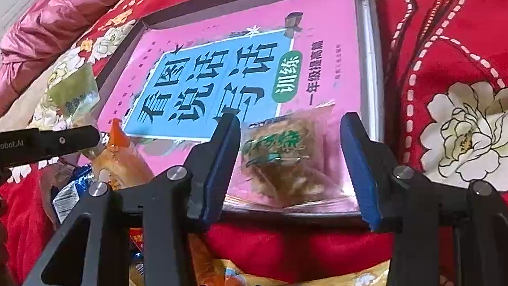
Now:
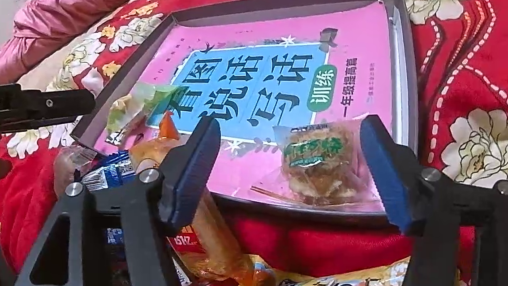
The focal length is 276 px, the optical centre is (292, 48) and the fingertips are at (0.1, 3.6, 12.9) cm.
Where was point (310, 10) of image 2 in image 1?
out of view
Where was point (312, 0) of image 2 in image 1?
out of view
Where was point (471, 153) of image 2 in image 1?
[456, 132]
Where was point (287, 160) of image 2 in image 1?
[245, 159]
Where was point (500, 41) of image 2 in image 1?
[477, 5]
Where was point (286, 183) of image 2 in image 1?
[247, 184]
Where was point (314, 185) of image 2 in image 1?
[274, 184]
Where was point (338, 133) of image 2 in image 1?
[298, 125]
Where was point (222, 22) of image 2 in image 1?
[190, 20]
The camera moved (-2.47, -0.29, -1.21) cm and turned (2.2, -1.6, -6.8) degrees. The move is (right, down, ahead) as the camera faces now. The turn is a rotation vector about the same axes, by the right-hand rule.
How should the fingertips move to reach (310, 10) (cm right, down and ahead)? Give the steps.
Match in image 1: out of view, so can't triangulate
Estimated depth ≈ 30.5 cm
Right of the camera = (x - centre x) * depth / focal length = (310 - 292) * 30.5 / 276 = 2.0 cm
Down from the camera = (y - centre y) * depth / focal length = (10 - 48) * 30.5 / 276 = -4.2 cm
Offset = (right, down, depth) - fingertips = (2.0, -4.2, 30.5) - (0.1, 3.6, 12.9) = (1.9, -7.8, 17.6) cm
Between the fingers? no
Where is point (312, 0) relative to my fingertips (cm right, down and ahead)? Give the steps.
Match in image 1: out of view, so can't triangulate
Estimated depth ≈ 30.3 cm
Right of the camera ≈ 2.3 cm
Down from the camera ≈ -5.4 cm
Offset = (right, down, depth) - fingertips = (2.3, -5.4, 30.3) - (0.1, 3.6, 12.9) = (2.2, -9.0, 17.4) cm
Between the fingers? no
